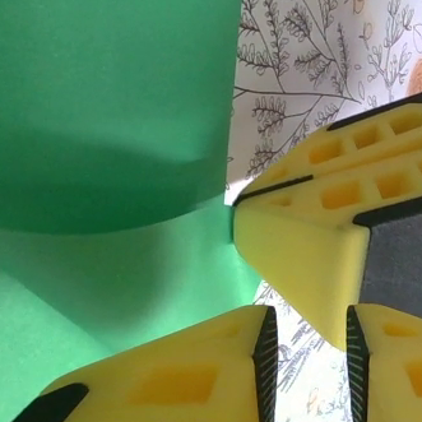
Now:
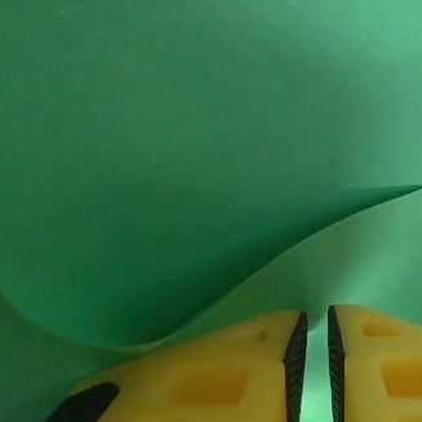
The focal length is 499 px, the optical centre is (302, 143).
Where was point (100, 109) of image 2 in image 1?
out of view
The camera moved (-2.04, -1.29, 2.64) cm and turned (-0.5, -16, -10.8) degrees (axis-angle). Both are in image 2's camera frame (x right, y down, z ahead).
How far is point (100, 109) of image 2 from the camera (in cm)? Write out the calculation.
Same point in image 1: out of view, so can't triangulate
Depth by eye ≈ 5.4 cm
